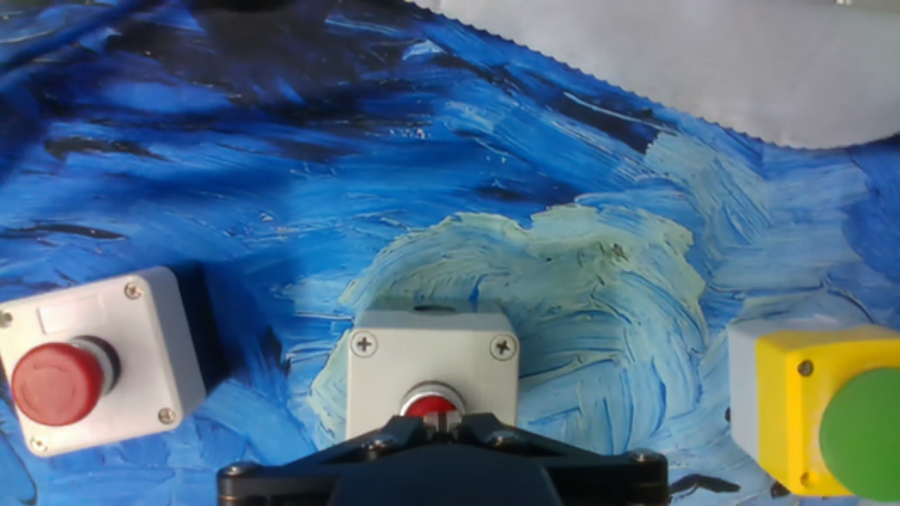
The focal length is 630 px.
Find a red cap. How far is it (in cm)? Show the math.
Location: (58, 374)
Edge pixels: (57, 343), (57, 425)
Size in pixels = 425 − 343 = 82 px
Real size ≈ 3.3 cm
Distance from the camera = focal length × real size ÷ size in pixels = 630 × 3.3 ÷ 82 = 25.4 cm
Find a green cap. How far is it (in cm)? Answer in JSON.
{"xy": [861, 419], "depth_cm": 27.7}
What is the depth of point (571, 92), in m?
0.34
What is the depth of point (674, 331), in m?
0.35
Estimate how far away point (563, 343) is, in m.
0.36
